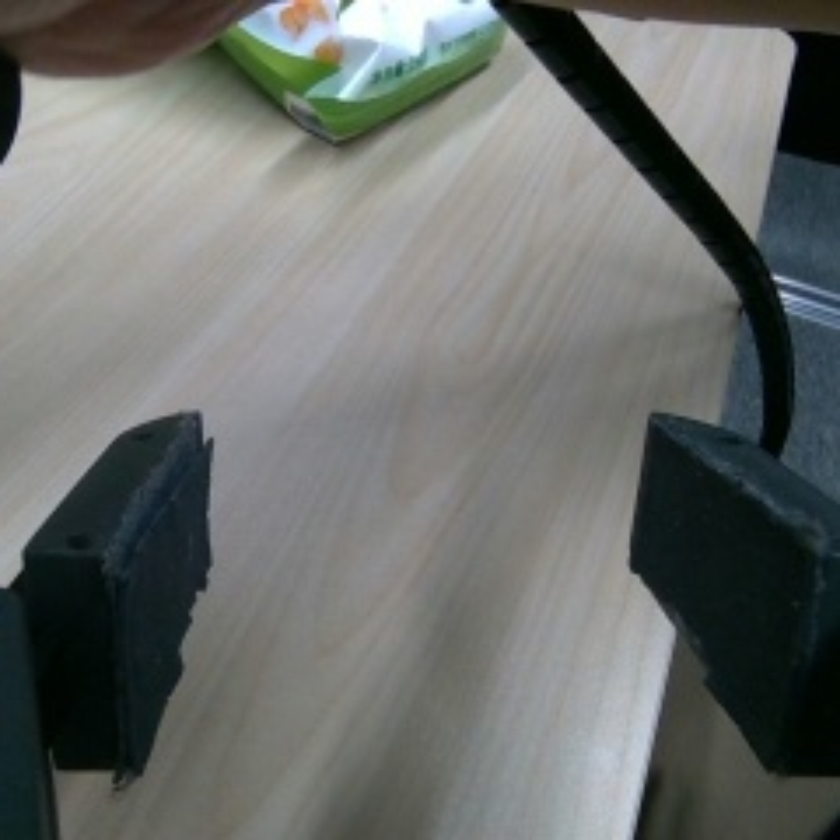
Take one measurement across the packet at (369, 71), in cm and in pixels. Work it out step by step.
Actual size ~ 9.5 cm
Opposite edges: (246, 71), (474, 71)
Apparent size = 474 - 246 = 228 px
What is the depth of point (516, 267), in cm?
24.6
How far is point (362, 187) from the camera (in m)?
0.270
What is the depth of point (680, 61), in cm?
34.9
